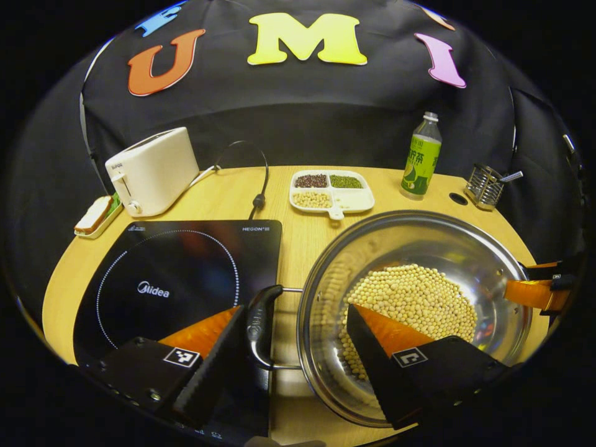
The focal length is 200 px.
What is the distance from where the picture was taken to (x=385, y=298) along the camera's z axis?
0.180 metres

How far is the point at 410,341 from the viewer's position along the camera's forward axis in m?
0.078

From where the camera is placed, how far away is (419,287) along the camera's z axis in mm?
185

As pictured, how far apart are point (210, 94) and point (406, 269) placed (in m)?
0.646

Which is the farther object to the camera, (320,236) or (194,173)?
(194,173)

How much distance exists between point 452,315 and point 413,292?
6.2 centimetres

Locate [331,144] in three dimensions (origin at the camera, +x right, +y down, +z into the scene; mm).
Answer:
(96, -257, 526)

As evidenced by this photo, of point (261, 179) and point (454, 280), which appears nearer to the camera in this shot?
point (454, 280)

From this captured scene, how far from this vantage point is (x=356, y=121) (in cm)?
47.6

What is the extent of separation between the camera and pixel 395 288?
18.7 centimetres

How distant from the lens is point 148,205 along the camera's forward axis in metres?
0.313

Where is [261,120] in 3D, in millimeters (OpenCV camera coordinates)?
(-102, -324, 475)

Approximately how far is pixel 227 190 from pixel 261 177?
0.091m

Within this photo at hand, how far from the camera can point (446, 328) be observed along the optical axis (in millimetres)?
137

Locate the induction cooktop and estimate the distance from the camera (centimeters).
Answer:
(173,279), 17.0 centimeters

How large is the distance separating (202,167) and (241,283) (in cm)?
52.7

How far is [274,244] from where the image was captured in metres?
0.216

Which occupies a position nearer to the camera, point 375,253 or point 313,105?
point 375,253
